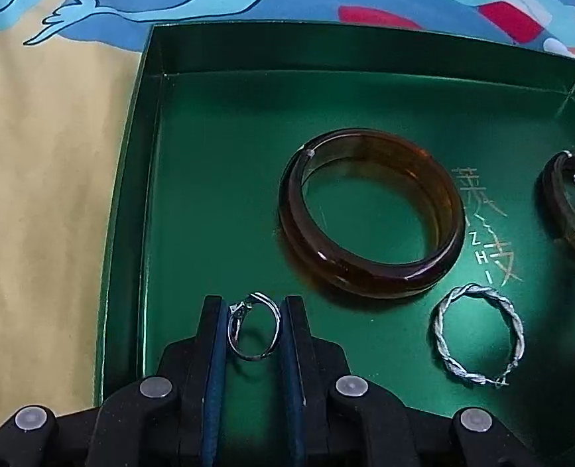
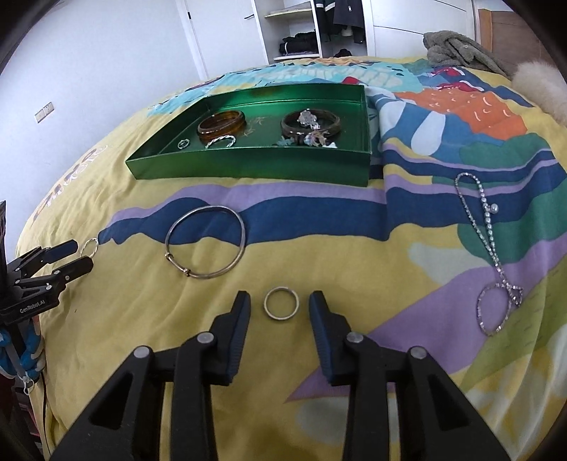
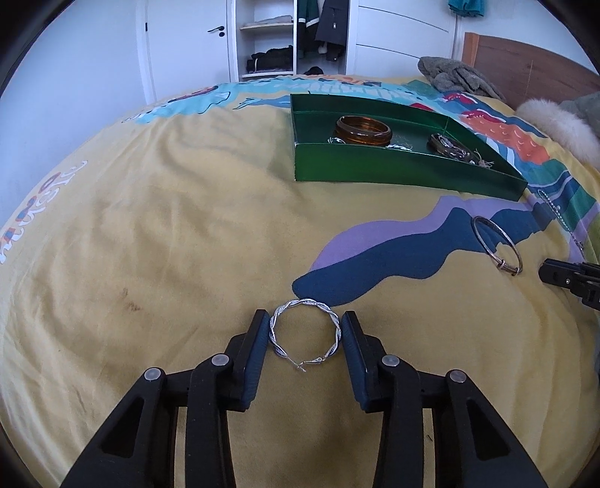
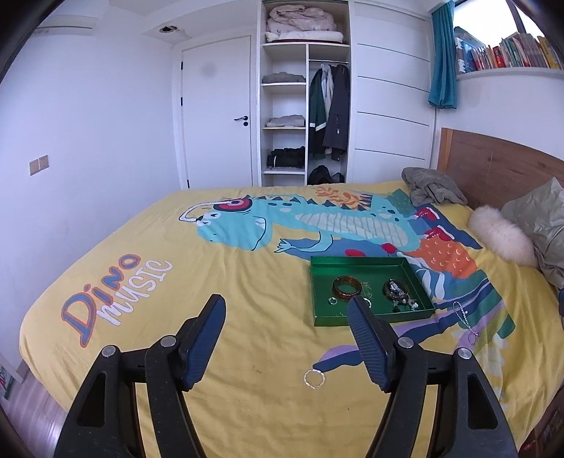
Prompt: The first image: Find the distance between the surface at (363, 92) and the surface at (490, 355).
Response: 5.8 in.

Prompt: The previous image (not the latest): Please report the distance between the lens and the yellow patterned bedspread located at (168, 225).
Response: 6.1 in.

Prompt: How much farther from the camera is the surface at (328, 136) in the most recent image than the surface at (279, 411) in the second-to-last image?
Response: 58.8 in.

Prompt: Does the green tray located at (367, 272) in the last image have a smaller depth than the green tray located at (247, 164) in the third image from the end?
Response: Nope.

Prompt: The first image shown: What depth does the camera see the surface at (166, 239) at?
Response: 5.9 in.

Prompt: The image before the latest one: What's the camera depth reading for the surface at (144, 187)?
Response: 7.4 in.

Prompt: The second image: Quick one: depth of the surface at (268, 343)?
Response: 4.3 in.

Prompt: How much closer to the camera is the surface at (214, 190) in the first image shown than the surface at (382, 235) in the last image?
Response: 23.4 in.

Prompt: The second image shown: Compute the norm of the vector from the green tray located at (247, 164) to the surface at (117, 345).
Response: 7.6 in.

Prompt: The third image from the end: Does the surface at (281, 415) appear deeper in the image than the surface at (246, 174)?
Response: Nope.

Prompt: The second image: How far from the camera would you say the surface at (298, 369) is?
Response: 3.8 in.

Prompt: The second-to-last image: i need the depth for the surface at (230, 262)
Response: 5.4 in.

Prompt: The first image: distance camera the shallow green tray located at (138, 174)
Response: 5.7 in.

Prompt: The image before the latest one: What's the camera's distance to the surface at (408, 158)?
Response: 6.7 in.

